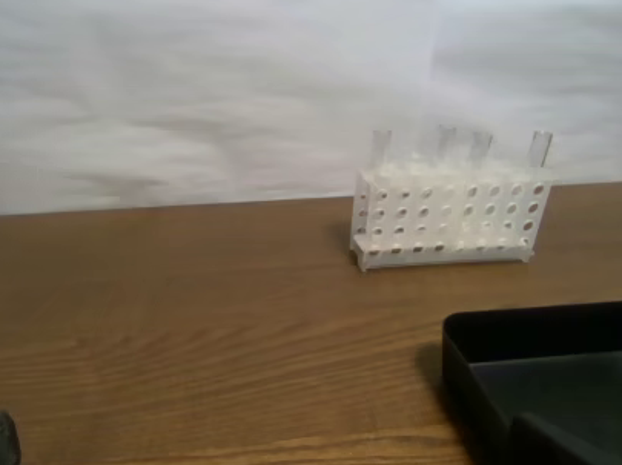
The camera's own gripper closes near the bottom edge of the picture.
- How far does the white perforated rack at 449,207 sit from the gripper fingertips?
- From the fingertips, the distance to the white perforated rack at 449,207 comes to 40 cm.
- How far does the black tray at 613,367 sit from the gripper fingertips?
- From the fingertips, the distance to the black tray at 613,367 comes to 38 cm.
